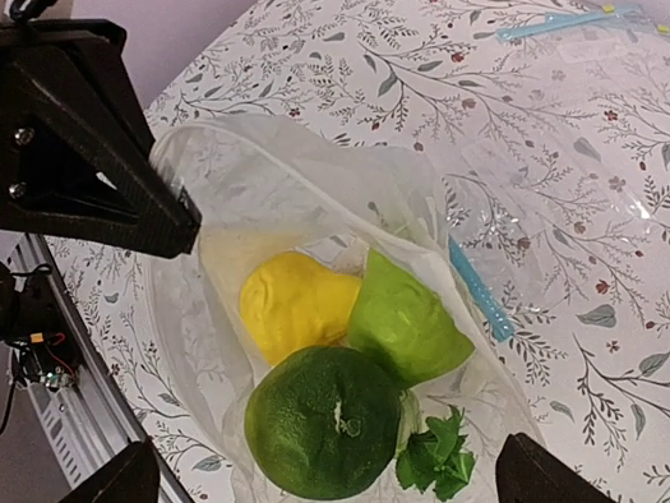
1. Please tell me the depth of the point at (277, 54) as seen from the camera. Reply in plain English.
Relative to the camera, the point at (277, 54) sits at a depth of 0.558 meters.
2. Please tell me the depth of the point at (506, 224) as seen from the camera. Reply in plain English.
Relative to the camera, the point at (506, 224) sits at a depth of 0.359 meters.
3. Please tell me the depth of the point at (666, 202) as seen from the camera. Reply in plain English.
Relative to the camera, the point at (666, 202) sits at a depth of 0.311 meters.
4. Please tell me the depth of the point at (651, 8) as seen from the camera. Reply in plain English.
Relative to the camera, the point at (651, 8) sits at a depth of 0.375 meters.
5. Please tell me the depth of the point at (488, 433) as seen from the camera. Reply in plain English.
Relative to the camera, the point at (488, 433) sits at a depth of 0.298 meters.
6. Please tell me the depth of the point at (648, 146) as seen from the camera. Reply in plain English.
Relative to the camera, the point at (648, 146) sits at a depth of 0.335 meters.
7. I'd like the distance from the camera to the point at (490, 298). Reply in plain English.
By my estimate, the point at (490, 298) is 0.339 meters from the camera.
